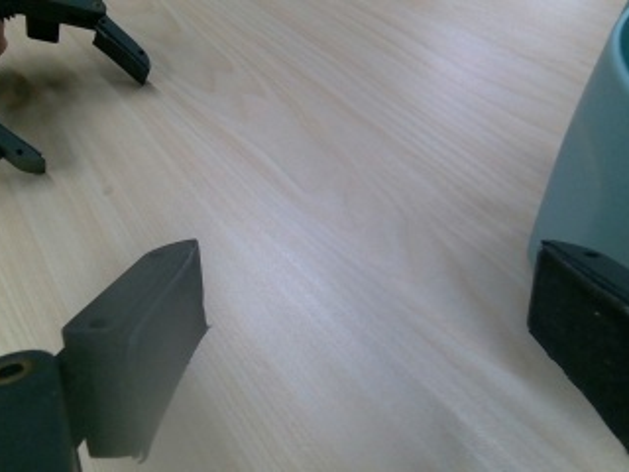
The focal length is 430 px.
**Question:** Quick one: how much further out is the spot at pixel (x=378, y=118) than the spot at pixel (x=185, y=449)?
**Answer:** The gap is 4 inches.

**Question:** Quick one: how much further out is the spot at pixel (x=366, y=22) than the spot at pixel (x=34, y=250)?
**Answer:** The gap is 4 inches.

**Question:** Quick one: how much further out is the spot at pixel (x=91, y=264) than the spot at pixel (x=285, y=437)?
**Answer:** The gap is 2 inches.

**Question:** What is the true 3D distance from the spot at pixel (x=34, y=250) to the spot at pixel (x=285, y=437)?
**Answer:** They're about 6 inches apart.

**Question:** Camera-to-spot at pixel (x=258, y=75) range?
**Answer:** Estimated at 11 inches.

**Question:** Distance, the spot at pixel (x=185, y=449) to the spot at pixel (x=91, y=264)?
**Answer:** Somewhere around 4 inches.

